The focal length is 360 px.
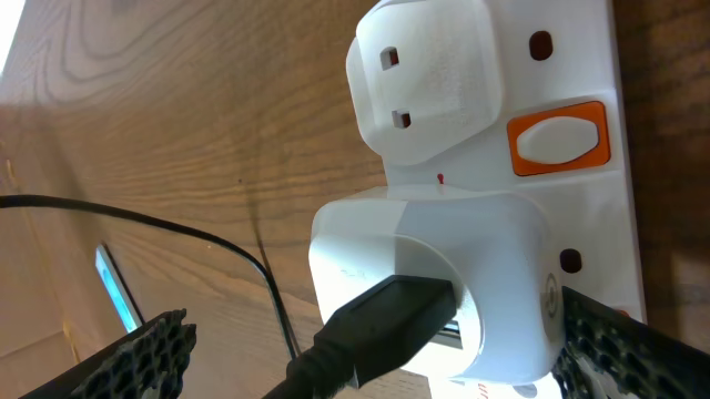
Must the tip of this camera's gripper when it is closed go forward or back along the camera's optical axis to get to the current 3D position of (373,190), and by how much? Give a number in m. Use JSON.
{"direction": "forward", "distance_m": 0.029}

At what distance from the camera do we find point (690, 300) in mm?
99

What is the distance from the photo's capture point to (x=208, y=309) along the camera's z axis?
31.7 centimetres

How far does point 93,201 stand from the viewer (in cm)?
47.7

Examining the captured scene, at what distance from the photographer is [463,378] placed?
0.08 m

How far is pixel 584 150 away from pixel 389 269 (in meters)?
0.06

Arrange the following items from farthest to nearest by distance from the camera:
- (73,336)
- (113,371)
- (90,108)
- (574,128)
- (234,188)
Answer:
(73,336) > (90,108) > (234,188) > (574,128) > (113,371)

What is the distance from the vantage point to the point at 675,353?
6.0cm

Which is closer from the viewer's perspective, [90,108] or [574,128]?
[574,128]

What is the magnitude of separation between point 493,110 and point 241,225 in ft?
0.63

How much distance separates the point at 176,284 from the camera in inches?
13.88

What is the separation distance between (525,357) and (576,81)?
64 millimetres

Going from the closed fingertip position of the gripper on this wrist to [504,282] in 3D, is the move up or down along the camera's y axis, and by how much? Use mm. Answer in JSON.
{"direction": "up", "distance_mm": 18}

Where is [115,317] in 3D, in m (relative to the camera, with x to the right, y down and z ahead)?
(-0.369, 0.188, 0.559)

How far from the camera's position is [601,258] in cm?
9.0

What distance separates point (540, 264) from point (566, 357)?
1.15 inches

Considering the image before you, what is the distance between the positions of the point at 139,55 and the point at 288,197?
191 millimetres

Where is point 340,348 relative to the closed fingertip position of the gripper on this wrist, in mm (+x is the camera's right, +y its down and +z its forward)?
(-2, -10, -37)

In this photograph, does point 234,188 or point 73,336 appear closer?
point 234,188

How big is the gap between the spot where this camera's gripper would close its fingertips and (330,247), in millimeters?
22

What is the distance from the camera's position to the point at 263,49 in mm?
187

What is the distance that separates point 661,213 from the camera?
0.10 metres

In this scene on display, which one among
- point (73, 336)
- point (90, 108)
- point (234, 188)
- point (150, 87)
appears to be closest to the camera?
point (234, 188)

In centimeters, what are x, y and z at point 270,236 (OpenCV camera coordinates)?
(-5.1, 2.4, 22.6)

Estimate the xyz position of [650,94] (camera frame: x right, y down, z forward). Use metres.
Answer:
(0.078, -0.027, 0.093)

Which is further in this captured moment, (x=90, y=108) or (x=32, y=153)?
(x=32, y=153)

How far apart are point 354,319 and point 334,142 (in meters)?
0.12
